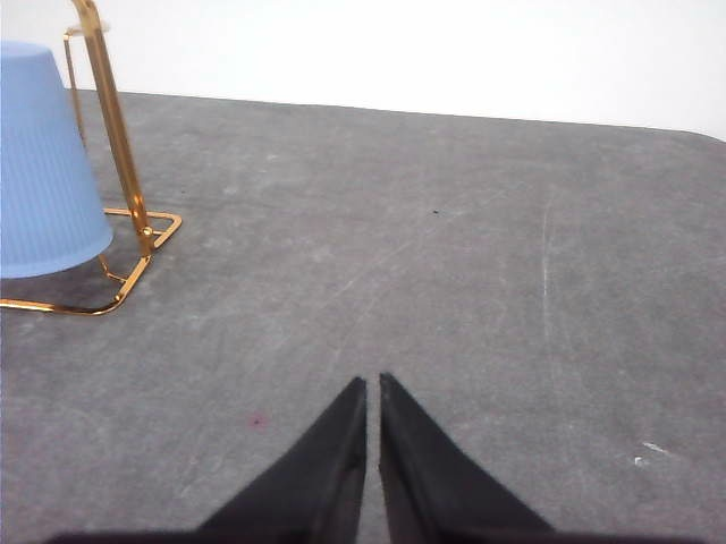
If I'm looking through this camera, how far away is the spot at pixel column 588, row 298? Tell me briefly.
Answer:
Depth: 14.0 in.
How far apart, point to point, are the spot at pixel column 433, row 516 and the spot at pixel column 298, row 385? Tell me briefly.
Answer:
approx 8.4 in
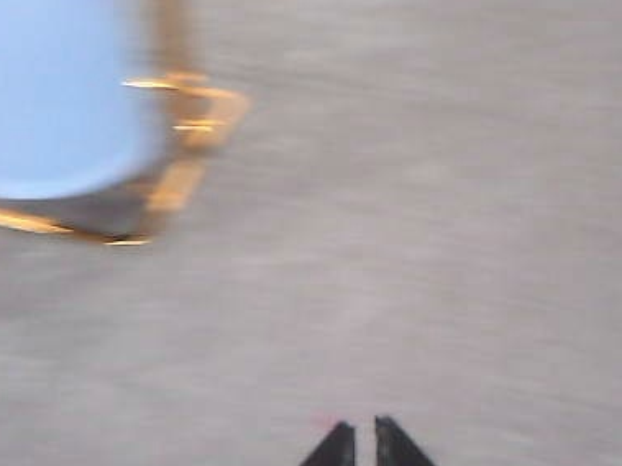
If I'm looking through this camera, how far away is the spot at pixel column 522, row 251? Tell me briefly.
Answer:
Depth: 13.2 in.
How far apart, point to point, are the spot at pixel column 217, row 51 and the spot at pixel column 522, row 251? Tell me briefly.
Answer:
approx 9.4 in
